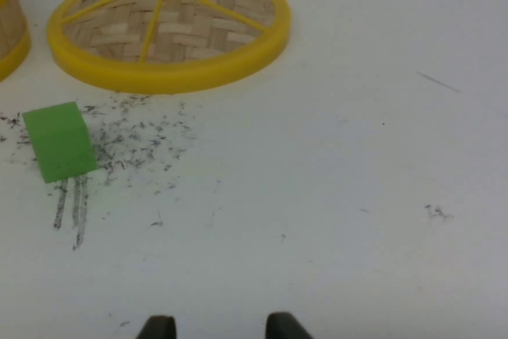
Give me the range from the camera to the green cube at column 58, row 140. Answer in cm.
Roughly 32.4 cm.
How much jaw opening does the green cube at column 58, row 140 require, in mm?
Roughly 35 mm.
